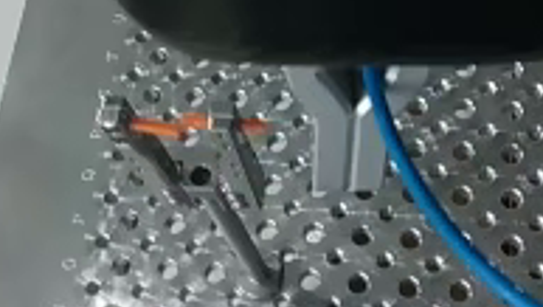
> What's the depth of the point at (1, 288) in this frame? Answer in cm.
37.1 cm.
> Estimate the camera's range to the point at (142, 74). Answer in cm.
40.3 cm.
> Give me the depth of the point at (108, 147). Answer in cm.
39.1 cm.
> Estimate the true distance between the point at (142, 74) and the point at (12, 161). Answer in cm.
7.1 cm.
